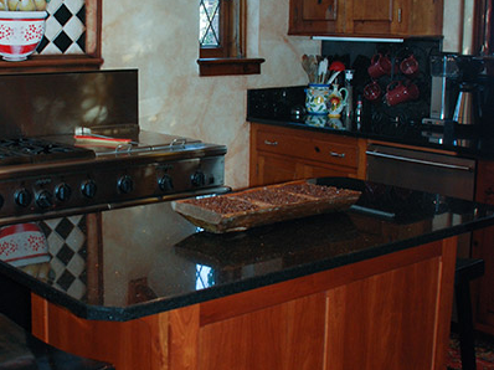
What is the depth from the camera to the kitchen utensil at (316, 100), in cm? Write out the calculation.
Edges: (318, 84), (318, 115)
Actual size parallel to the image plane ≈ 17.8 cm
Apparent size = 115 − 84 = 31 px
Focal length ≈ 840 px
Distance from the camera = focal length × actual size / apparent size = 840 × 17.8 / 31 = 482.3 cm
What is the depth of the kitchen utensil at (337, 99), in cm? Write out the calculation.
Edges: (339, 85), (336, 119)
Actual size parallel to the image plane ≈ 19.4 cm
Apparent size = √((339 − 336)² + (119 − 85)²) = 34 px
Distance from the camera = focal length × actual size / apparent size = 840 × 19.4 / 34 = 479.3 cm
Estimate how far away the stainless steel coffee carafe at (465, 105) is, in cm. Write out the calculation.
Edges: (471, 86), (462, 126)
Actual size parallel to the image plane ≈ 19.3 cm
Apparent size = √((471 − 462)² + (126 − 86)²) = 41 px
Distance from the camera = focal length × actual size / apparent size = 840 × 19.3 / 41 = 395.4 cm
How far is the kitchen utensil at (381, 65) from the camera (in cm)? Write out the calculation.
Edges: (378, 54), (378, 79)
Actual size parallel to the image plane ≈ 14.0 cm
Apparent size = 79 − 54 = 25 px
Distance from the camera = focal length × actual size / apparent size = 840 × 14.0 / 25 = 470.4 cm
